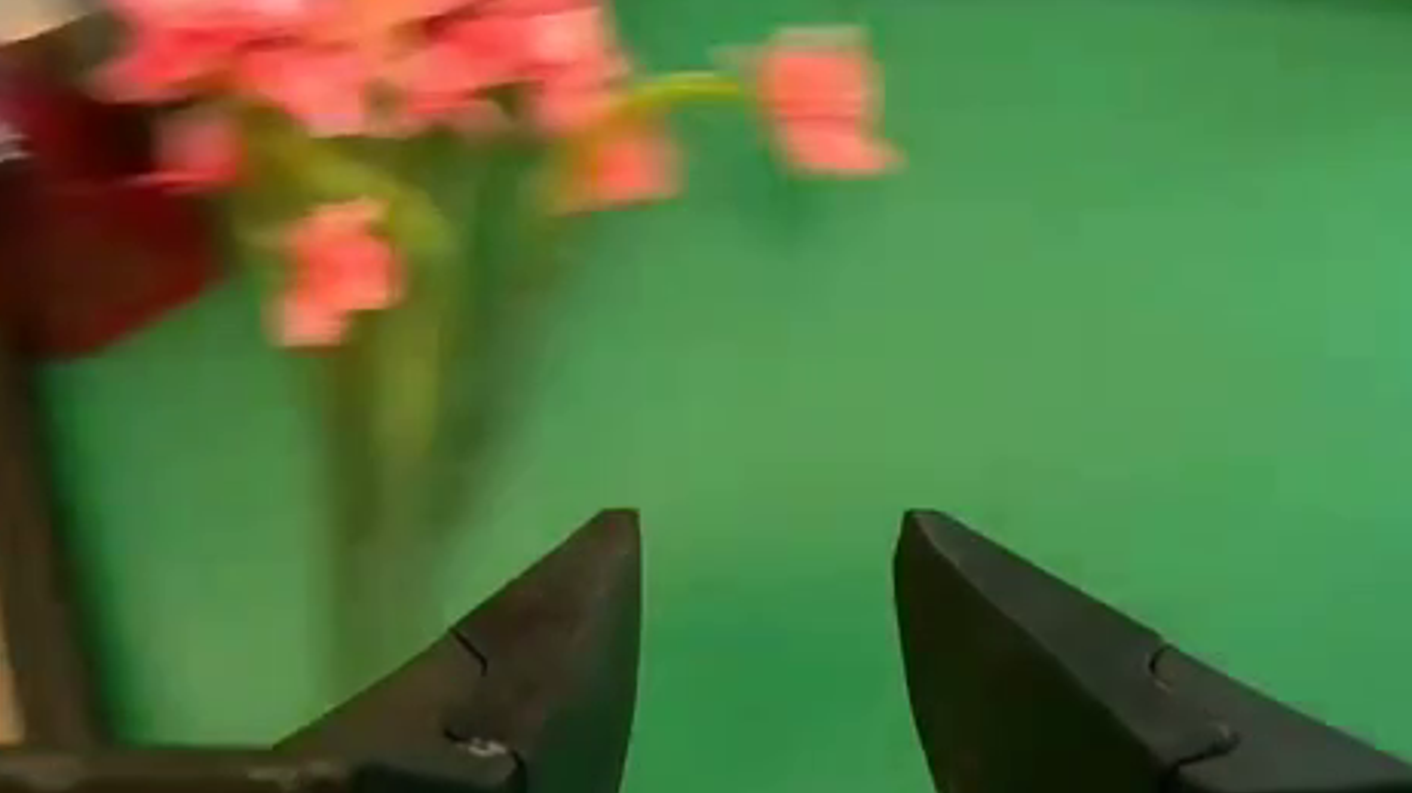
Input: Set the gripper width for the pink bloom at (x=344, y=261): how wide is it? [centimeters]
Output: roughly 3 cm
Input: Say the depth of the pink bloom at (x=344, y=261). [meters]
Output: 0.25 m or so.
